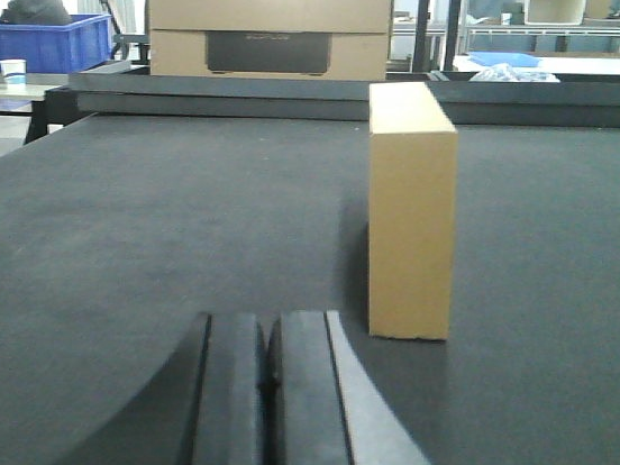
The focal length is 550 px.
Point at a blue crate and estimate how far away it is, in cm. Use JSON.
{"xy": [75, 46], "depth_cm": 182.0}
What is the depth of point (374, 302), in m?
0.396
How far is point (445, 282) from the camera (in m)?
0.382
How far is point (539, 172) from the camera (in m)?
0.778
